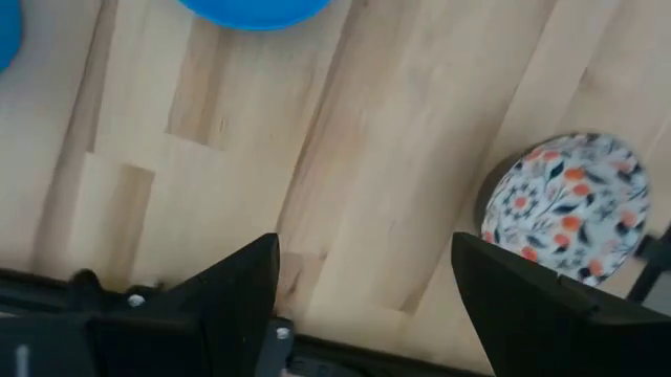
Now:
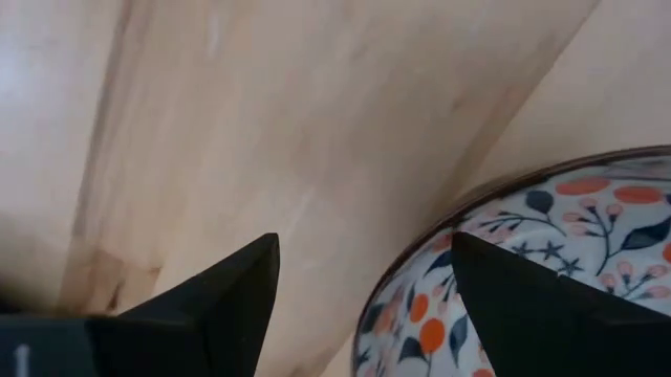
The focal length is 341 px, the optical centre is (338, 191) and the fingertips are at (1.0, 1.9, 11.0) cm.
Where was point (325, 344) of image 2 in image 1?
[425, 270]
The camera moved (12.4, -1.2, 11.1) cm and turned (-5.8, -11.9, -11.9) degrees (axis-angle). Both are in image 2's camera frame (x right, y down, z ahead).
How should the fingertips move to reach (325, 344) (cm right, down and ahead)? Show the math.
Same point in image 1: (425, 270)
Lens distortion: small
Corrected for the turn = (425, 270) rotated by (5.8, 11.9, 11.9) degrees = (486, 263)
Parallax in x = 486 − 325 = 161 px
Pixels from centre = 486 − 338 = 148 px
Depth = (focal length × move right − pixels from centre × move ahead) ÷ parallax = (341 × 12.4 − 148 × 11.1) ÷ 161 = (4228.4 − 1642.8) ÷ 161 = 2585.6 ÷ 161 = 16.1 cm
Right of the camera = (x − centre x) × depth ÷ focal length = (325 − 338) × 16.1 ÷ 341 = -0.6 cm
Down from the camera = (y − centre y) × depth ÷ focal length = (344 − 191) × 16.1 ÷ 341 = 7.2 cm
Offset = (right, down, depth) − fingertips = (-0.6, 7.2, 16.1) − (1.0, 1.9, 11.0) = (-1.6, 5.3, 5.1) cm
Between the fingers? no
